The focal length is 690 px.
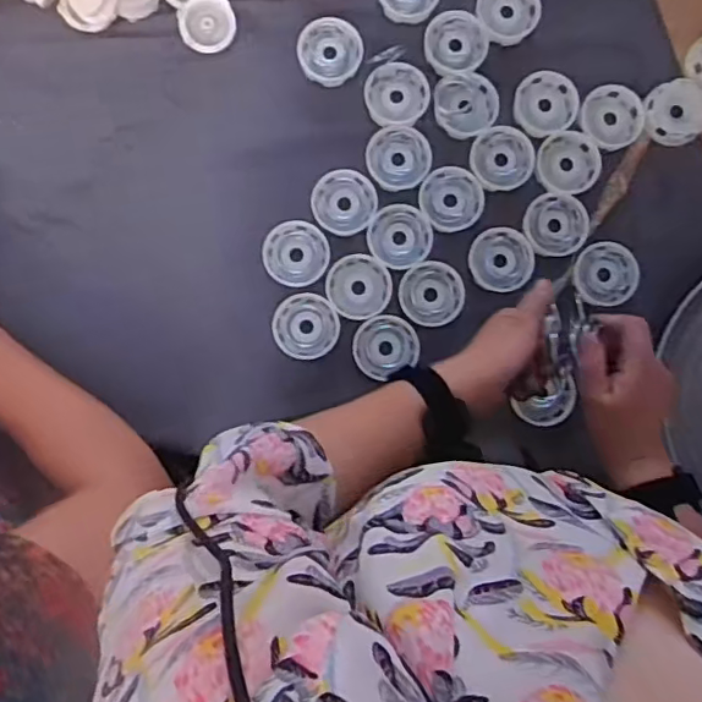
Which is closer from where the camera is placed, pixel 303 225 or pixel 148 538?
pixel 148 538

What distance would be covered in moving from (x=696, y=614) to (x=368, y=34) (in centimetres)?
56.2

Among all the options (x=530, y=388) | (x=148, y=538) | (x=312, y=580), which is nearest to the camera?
(x=312, y=580)

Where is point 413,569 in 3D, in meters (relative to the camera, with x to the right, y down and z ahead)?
(0.026, 0.090, 0.284)

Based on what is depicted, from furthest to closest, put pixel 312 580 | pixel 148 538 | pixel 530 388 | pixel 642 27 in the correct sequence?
pixel 642 27 > pixel 530 388 > pixel 148 538 > pixel 312 580

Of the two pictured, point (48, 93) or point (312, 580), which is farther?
point (48, 93)

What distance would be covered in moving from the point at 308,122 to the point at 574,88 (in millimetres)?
249

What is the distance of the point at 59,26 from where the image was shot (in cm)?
64.9

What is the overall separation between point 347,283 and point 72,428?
0.27 m

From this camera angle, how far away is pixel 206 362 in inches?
26.03

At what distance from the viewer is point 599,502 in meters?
0.37

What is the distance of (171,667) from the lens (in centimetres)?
23.8

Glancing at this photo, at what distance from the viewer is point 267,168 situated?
669 millimetres

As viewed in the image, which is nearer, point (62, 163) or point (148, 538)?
point (148, 538)

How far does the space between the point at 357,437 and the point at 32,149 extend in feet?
1.45

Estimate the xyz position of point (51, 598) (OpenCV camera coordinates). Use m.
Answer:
(-0.195, 0.162, 0.453)

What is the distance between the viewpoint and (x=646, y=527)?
357mm

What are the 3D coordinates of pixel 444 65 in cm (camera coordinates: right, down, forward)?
(8.9, -27.1, 65.8)

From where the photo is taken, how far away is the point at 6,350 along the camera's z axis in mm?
608

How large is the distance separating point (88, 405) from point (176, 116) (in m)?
0.28

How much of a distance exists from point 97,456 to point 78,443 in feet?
0.07

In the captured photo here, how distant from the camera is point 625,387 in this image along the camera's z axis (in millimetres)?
475

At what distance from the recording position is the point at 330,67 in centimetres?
65.4
